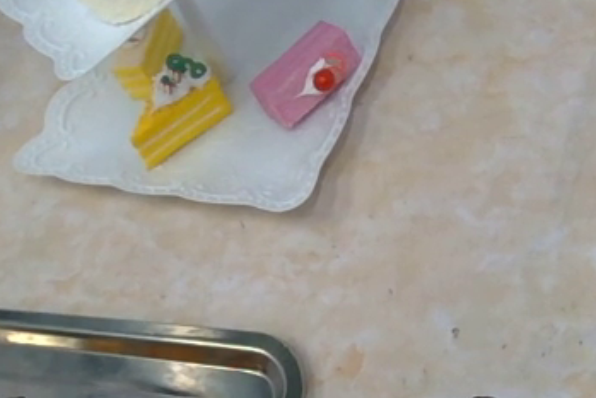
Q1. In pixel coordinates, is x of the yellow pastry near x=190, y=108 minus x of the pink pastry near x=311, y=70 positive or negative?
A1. negative

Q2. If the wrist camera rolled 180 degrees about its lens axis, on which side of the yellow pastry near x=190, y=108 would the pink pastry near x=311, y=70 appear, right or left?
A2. left

